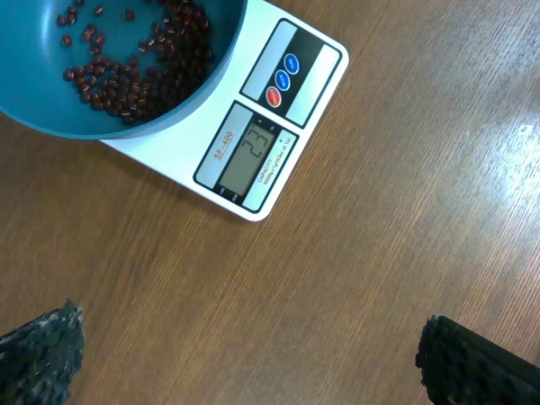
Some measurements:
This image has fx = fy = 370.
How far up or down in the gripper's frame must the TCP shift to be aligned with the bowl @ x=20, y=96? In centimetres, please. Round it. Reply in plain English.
In gripper coordinates, the vertical correction needed to align with the bowl @ x=20, y=96 is 3cm up.
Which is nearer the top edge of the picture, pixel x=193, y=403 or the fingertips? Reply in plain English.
The fingertips are nearer the top of the picture than pixel x=193, y=403.
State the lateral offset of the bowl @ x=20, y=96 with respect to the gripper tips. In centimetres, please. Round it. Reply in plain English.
The left-right offset of the bowl @ x=20, y=96 with respect to the end effector is 14cm to the left.
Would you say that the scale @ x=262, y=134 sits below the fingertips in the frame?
No.
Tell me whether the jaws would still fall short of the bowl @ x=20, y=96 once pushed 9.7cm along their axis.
yes
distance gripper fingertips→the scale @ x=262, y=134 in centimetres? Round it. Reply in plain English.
The distance from the fingertips to the scale @ x=262, y=134 is 20cm.
